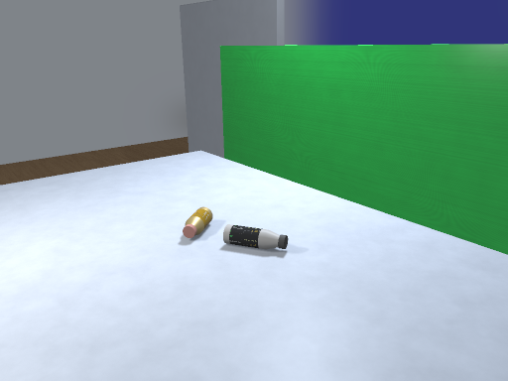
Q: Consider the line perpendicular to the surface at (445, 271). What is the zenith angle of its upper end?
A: 0 degrees
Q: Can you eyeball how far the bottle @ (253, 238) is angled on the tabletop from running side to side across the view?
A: 22 degrees
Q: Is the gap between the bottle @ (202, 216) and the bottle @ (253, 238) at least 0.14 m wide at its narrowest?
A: no
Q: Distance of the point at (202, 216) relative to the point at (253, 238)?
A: 0.16 m
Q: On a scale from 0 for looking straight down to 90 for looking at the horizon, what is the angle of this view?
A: 72 degrees
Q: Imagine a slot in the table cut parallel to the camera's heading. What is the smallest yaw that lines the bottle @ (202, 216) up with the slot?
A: 14 degrees
